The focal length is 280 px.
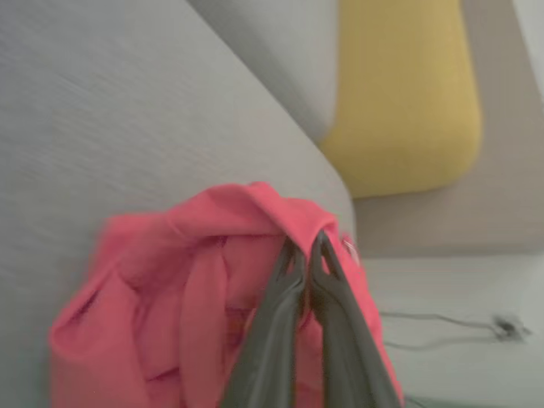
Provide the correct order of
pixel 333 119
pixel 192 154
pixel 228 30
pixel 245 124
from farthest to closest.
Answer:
pixel 333 119, pixel 228 30, pixel 245 124, pixel 192 154

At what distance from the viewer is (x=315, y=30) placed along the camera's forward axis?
2.192 ft

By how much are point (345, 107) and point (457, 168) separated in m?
0.376

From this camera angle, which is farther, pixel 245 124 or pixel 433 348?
pixel 433 348

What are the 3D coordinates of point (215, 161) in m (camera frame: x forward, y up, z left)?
(0.252, 0.037, 0.048)

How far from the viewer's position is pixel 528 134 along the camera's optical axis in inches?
28.98

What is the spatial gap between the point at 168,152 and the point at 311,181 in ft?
0.897

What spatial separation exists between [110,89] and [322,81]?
1.907ft

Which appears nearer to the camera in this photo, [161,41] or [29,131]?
[29,131]

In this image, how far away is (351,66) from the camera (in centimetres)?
77.0

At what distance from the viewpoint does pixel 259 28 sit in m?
0.459

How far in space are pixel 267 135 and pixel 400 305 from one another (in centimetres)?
86.7

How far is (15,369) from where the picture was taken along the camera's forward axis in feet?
0.402

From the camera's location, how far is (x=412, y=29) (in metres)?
0.708

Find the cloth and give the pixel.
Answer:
(169,283)

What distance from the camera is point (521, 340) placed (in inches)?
27.52

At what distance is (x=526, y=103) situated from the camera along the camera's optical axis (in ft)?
2.491

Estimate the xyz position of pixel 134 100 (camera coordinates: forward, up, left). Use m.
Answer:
(0.199, 0.070, 0.091)
